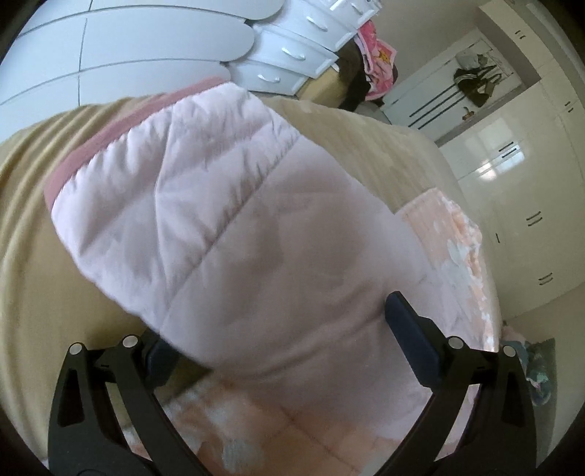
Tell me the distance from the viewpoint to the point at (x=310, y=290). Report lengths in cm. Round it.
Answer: 10 cm
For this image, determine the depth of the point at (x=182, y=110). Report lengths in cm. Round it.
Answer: 9 cm
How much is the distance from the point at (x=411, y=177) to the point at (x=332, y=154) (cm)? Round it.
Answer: 22 cm
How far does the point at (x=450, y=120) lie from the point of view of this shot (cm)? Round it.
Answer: 202 cm
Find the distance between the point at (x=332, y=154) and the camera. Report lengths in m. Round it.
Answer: 0.23 m
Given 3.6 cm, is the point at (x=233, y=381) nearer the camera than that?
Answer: No
